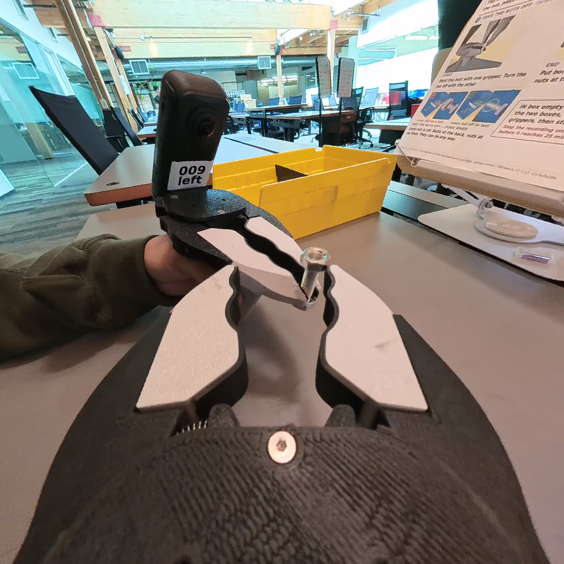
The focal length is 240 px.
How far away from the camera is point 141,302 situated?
0.792 feet

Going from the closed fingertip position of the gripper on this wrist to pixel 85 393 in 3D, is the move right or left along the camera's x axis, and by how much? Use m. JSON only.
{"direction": "left", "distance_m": 0.170}

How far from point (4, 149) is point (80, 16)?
116.75 inches

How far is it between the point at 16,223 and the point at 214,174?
12.383ft

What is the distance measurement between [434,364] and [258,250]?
0.490 ft

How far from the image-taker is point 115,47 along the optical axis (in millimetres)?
4948

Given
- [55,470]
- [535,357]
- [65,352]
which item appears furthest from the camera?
[65,352]

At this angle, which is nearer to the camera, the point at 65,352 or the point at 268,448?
the point at 268,448

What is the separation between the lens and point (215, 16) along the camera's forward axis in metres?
4.927

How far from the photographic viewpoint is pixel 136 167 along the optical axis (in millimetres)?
848

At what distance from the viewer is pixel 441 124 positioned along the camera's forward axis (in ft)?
1.097

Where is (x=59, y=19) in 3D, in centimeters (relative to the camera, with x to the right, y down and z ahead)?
(-428.6, -505.4, 455.1)

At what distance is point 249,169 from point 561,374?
0.528m

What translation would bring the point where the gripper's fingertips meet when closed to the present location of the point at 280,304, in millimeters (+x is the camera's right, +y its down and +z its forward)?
(-1, 34, 135)

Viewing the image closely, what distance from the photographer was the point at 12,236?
8.082 feet

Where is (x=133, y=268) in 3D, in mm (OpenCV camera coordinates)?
(-139, -13, 221)

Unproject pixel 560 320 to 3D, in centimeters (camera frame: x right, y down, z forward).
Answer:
(27.5, 3.8, 23.4)

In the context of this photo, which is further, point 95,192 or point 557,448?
point 95,192

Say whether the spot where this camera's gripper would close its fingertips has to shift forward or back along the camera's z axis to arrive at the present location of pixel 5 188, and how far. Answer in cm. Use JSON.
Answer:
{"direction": "forward", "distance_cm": 362.3}

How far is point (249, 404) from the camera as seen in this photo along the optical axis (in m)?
0.187

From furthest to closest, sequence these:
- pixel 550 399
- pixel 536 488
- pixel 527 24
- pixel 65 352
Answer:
pixel 527 24 → pixel 65 352 → pixel 550 399 → pixel 536 488

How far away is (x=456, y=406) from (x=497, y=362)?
20.1 cm

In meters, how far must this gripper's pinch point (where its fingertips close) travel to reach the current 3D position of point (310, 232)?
0.285

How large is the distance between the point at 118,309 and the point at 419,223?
477 millimetres

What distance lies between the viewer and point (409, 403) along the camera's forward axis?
62 mm

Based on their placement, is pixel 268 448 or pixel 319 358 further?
pixel 319 358

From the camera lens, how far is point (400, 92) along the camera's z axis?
3.467 metres
